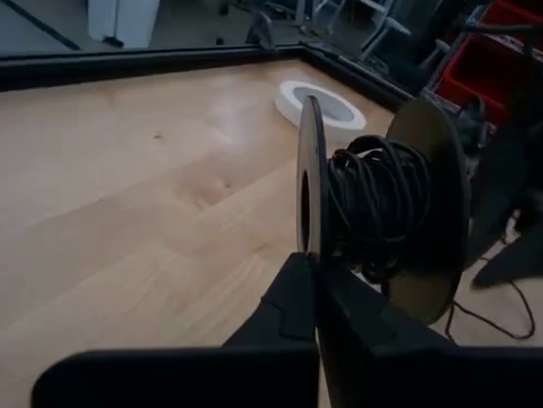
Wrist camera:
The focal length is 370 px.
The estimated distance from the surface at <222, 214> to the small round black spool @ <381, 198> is 15.5 cm.
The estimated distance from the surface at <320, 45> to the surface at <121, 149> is 50.7 cm.
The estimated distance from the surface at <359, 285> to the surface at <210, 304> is 12.6 cm.
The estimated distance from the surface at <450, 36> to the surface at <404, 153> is 331.4 cm.
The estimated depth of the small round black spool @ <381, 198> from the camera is 11.0 cm.
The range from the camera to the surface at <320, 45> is 66.3 cm.
